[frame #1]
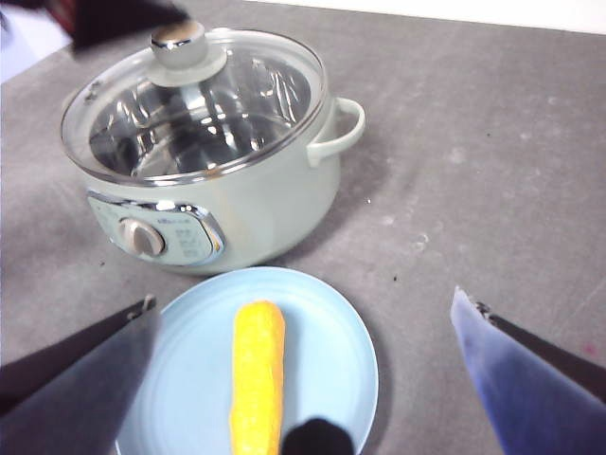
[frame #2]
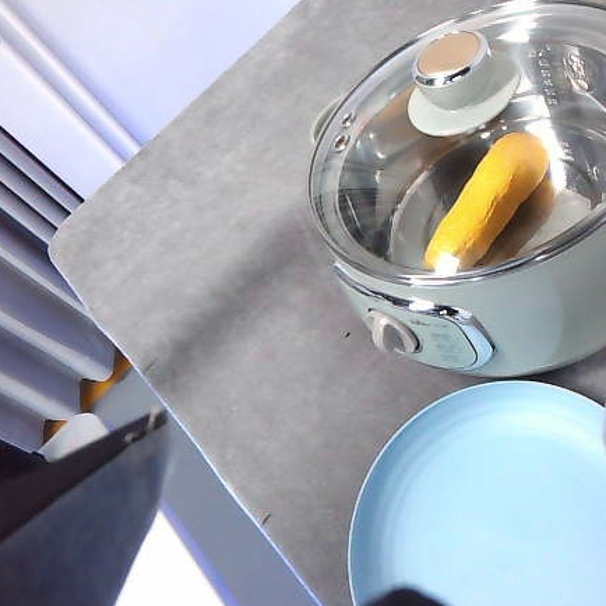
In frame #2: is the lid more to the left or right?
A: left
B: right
B
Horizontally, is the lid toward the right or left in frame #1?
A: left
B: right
A
